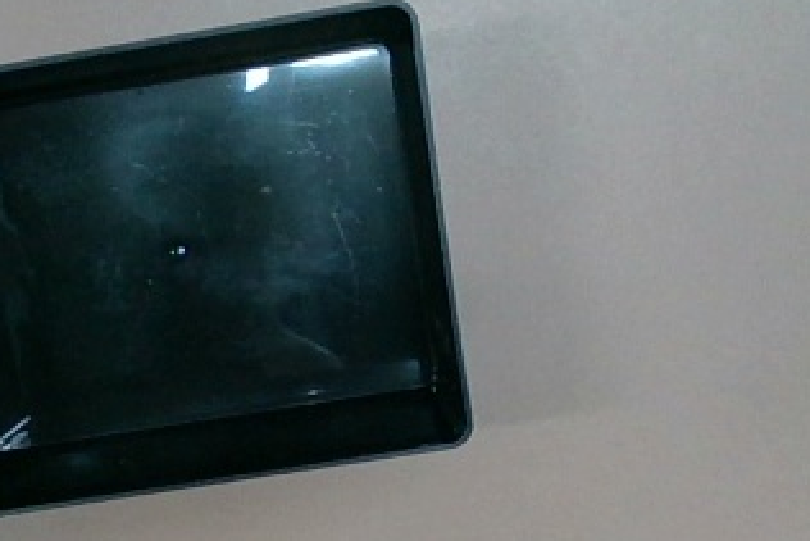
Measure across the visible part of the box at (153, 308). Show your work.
Actual span ≈ 24.9 cm
Edge pixels: (110, 50), (183, 485)
Apparent span = √((183 − 110)² + (485 − 50)²) = 441 px
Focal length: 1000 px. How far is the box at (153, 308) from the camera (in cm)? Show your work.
Distance = focal length × actual span / apparent span = 1000 × 24.9 / 441 = 56.5 cm
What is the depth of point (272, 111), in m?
0.61
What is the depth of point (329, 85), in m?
0.61
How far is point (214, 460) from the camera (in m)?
0.58
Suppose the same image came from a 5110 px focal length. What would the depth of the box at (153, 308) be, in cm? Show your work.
Distance = focal length × actual span / apparent span = 5110 × 24.9 / 441 = 288.5 cm
